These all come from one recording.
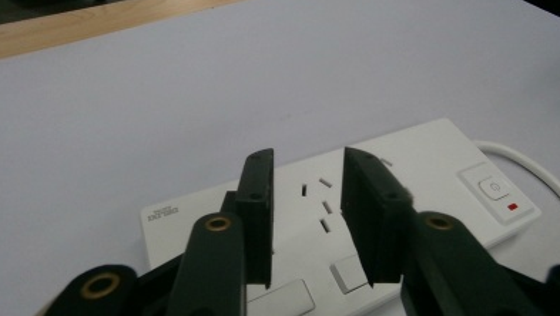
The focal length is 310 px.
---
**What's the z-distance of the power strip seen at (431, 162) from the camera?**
~19.5 cm

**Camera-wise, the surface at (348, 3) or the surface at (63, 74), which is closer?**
the surface at (63, 74)

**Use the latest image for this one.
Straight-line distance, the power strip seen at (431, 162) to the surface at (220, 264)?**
~17.3 cm

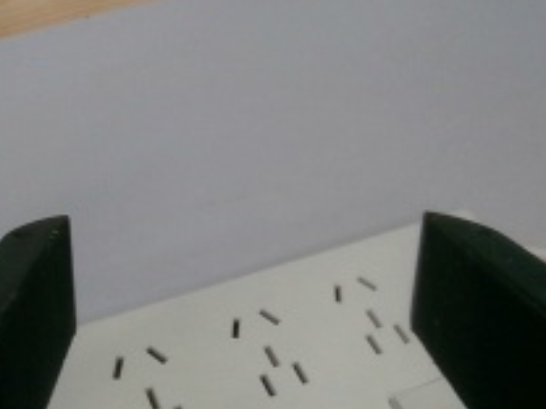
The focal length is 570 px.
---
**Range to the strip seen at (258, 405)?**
~18.5 cm

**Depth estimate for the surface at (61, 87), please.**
~30.9 cm

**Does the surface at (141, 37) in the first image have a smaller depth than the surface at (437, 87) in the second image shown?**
yes

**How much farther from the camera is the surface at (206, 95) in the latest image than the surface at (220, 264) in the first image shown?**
27.0 cm

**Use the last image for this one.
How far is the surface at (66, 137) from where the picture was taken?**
~28.3 cm

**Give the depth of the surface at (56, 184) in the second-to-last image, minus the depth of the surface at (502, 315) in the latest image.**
10.0 cm

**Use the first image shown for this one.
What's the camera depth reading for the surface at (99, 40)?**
~27.8 cm

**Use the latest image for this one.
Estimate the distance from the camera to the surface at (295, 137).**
~32.0 cm

